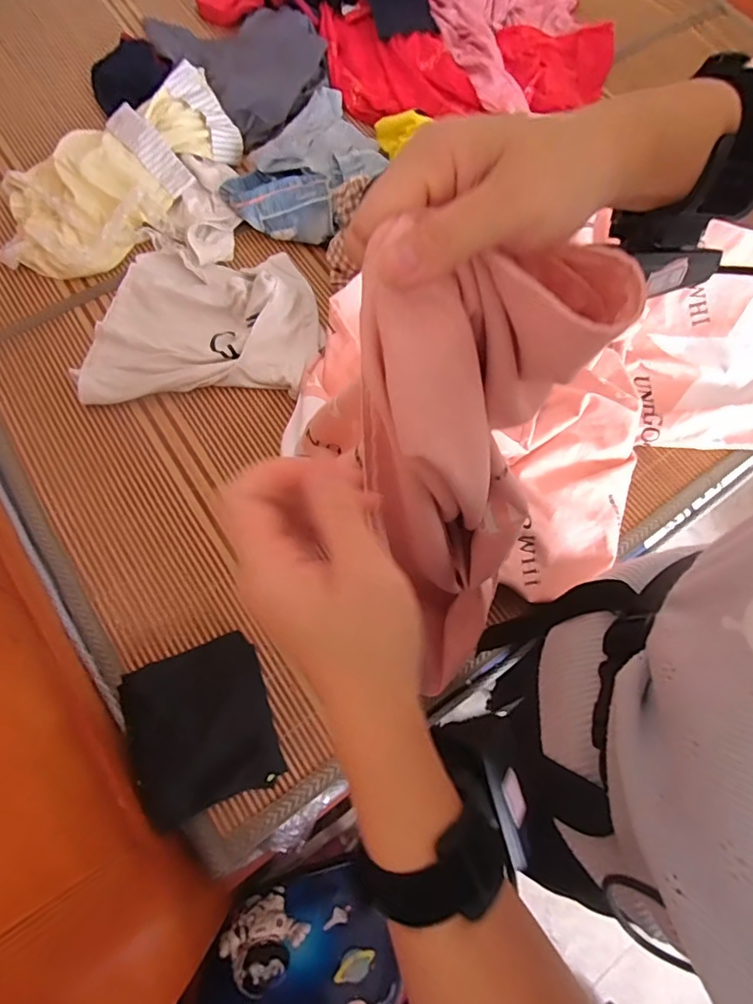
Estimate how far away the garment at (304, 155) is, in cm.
101.7
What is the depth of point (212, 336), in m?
0.869
